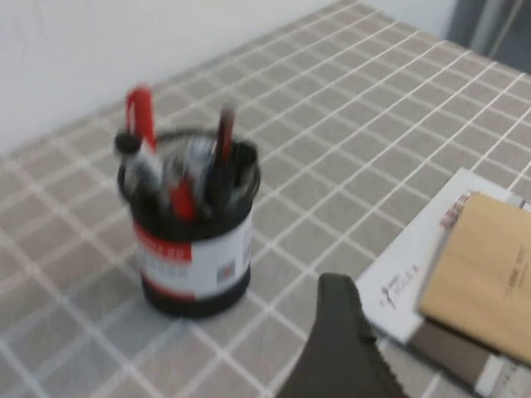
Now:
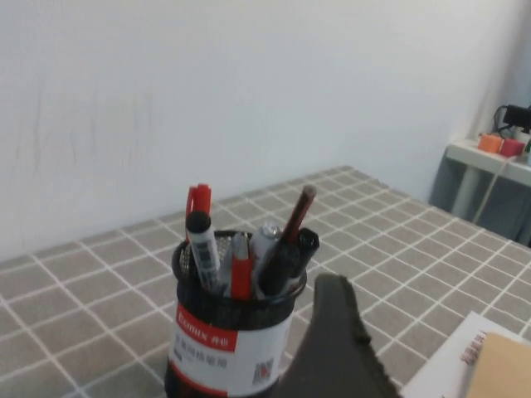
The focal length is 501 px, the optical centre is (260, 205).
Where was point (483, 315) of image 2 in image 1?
[473, 170]
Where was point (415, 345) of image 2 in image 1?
[394, 212]
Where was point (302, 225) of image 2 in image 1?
[288, 85]
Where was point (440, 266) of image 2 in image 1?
[436, 116]
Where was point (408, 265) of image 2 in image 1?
[401, 120]
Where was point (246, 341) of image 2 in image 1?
[201, 250]
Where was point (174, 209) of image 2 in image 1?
[149, 82]
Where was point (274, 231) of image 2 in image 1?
[206, 151]
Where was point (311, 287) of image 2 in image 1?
[293, 159]
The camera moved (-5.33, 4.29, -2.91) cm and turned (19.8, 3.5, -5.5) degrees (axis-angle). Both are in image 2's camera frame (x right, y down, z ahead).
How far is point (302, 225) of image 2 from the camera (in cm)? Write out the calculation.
In image 1: (288, 85)
Lens distortion: small
Corrected for the turn = (288, 85) rotated by (-19.8, -3.5, 5.5) degrees = (260, 262)
Disparity in x = 260 − 302 = -42 px
Pixels from centre = 260 − 260 = 0 px
Depth = (focal length × move right − pixels from centre × move ahead) / disparity = (501 × (-5.33) − 0 × (-2.91)) / (-42) = (-2670.33 − 0) / (-42) = -2670.33 / (-42) = 63.6 cm
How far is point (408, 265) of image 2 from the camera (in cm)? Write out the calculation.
In image 1: (401, 120)
Lens distortion: small
Corrected for the turn = (401, 120) rotated by (-19.8, -3.5, 5.5) degrees = (368, 307)
Disparity in y = 307 − 265 = 42 px
Pixels from centre = 307 − 205 = 102 px
Depth = (focal length × move down − pixels from centre × move ahead) / disparity = (501 × 4.29 − 102 × (-2.91)) / 42 = (2149.29 − (-296.82)) / 42 = 2446.11 / 42 = 58.2 cm
